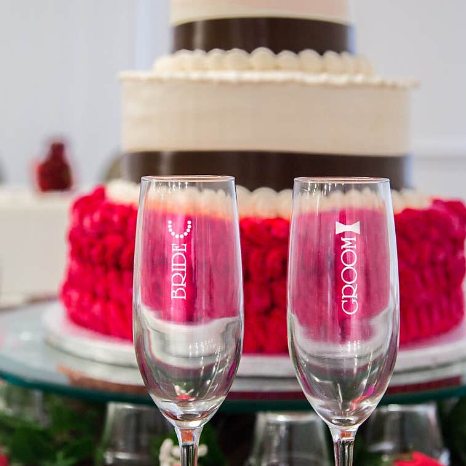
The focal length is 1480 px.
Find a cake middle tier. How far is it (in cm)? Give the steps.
Pixel: (265, 126)
Opposite edges: (124, 120), (409, 131)
Size in pixels = √((409 − 124)² + (131 − 120)²) = 285 px
Physical size ≈ 23.5 cm
Depth = focal length × physical size ÷ size in pixels = 1480 × 23.5 ÷ 285 = 122.0 cm
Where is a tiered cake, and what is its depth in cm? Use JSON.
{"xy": [263, 120], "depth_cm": 120.3}
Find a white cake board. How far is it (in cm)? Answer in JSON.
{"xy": [276, 364], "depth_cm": 112.7}
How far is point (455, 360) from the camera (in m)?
1.171
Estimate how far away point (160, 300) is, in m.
0.849
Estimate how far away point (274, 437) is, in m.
1.103
